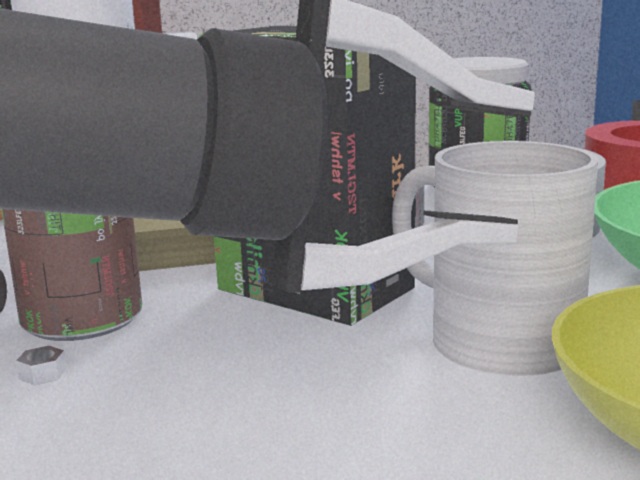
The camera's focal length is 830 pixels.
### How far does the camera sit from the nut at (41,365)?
~386 mm.

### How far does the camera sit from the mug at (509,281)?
~368 mm.

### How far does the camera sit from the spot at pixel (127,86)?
~242 mm.

